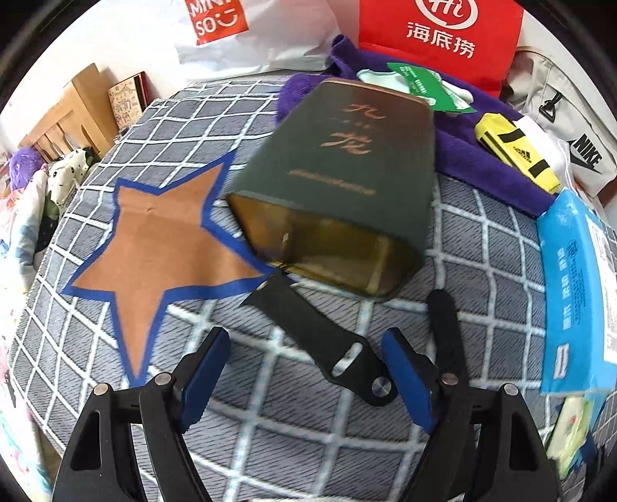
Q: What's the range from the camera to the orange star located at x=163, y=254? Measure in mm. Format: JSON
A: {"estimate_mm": 138}
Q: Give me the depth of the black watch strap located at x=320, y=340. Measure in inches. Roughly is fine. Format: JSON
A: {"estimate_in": 5}
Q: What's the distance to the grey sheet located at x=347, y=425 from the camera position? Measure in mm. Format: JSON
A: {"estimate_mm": 97}
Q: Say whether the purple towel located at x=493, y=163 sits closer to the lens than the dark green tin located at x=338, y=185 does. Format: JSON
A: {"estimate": false}
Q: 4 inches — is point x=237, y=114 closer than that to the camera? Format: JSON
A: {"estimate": false}
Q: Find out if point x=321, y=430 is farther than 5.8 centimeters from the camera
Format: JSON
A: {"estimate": true}
